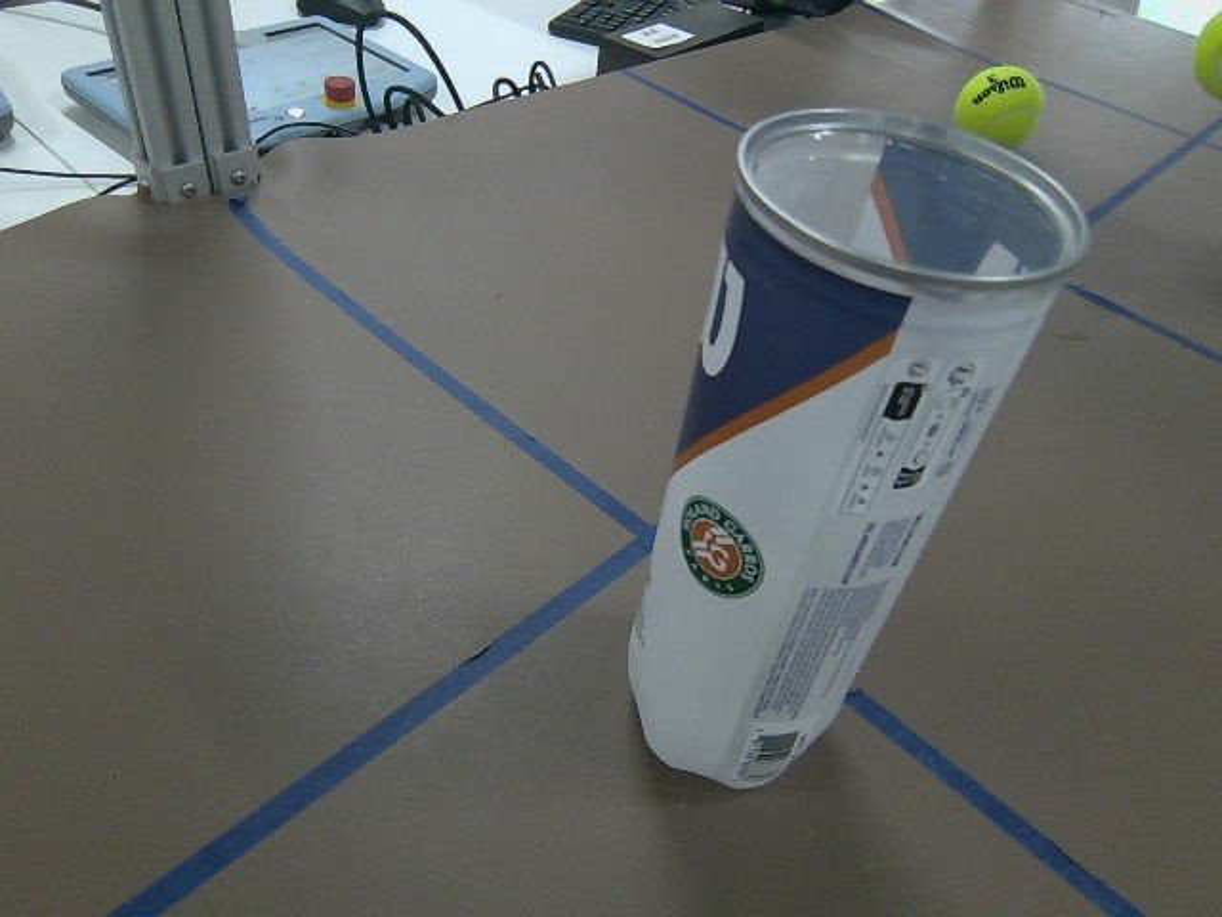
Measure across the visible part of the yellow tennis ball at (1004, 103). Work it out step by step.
True size ≈ 6.6 cm
Endpoints: (964, 86), (1040, 118)
Size in pixels = √((1040 - 964)² + (118 - 86)²) = 82 px
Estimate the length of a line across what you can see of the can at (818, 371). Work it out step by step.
True size ≈ 20.1 cm
Endpoints: (638, 708), (949, 129)
Size in pixels = √((949 - 638)² + (708 - 129)²) = 657 px
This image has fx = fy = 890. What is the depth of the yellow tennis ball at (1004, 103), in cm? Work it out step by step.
Distance = focal length · true size / size in pixels = 890 · 6.6 / 82 = 71.6 cm
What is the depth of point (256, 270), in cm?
50.5
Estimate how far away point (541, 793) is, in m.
0.302
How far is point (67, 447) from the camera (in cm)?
39.1
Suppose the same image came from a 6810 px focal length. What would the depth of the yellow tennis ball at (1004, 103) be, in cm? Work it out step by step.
Distance = focal length · true size / size in pixels = 6810 · 6.6 / 82 = 548.1 cm
